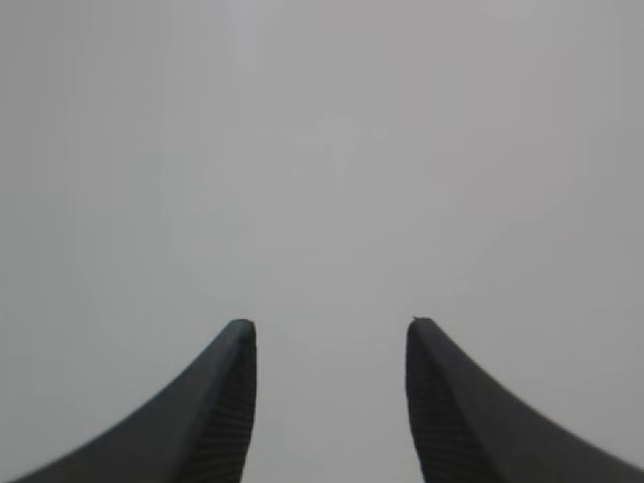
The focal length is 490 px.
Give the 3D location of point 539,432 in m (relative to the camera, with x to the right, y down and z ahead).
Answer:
(0.032, 0.030, 0.073)

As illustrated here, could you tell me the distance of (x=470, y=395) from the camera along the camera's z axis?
8.3cm

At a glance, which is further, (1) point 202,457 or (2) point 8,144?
(2) point 8,144

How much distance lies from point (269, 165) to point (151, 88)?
108 millimetres

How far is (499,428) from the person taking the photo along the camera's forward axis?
2.88 inches

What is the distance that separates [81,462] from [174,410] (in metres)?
0.016

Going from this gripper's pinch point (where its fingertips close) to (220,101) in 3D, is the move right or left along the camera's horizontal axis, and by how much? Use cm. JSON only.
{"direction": "left", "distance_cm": 7.8}

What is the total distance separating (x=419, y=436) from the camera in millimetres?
106

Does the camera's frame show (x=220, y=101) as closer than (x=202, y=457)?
No

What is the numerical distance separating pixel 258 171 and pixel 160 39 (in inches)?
5.01

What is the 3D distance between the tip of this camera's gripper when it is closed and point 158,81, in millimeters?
315

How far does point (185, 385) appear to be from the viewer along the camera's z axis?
0.286 feet

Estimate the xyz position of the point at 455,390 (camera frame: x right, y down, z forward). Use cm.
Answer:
(2.2, 2.8, 8.4)

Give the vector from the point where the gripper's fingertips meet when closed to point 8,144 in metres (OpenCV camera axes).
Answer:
(-0.237, -0.092, 0.253)

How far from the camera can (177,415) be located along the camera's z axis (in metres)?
0.078

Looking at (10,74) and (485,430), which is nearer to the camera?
(485,430)

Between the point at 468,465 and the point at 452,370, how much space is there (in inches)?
0.76

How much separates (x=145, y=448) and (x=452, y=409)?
4.8 cm

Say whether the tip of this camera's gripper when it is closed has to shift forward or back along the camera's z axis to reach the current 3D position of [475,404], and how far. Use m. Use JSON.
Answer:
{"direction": "back", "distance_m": 0.040}

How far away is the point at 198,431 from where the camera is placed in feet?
0.245

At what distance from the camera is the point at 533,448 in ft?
0.223

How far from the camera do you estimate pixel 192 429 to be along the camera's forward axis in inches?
2.91

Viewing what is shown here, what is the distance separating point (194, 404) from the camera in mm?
81

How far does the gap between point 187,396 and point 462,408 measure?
45 millimetres

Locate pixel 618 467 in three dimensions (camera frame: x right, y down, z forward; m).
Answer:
(0.037, 0.031, 0.063)
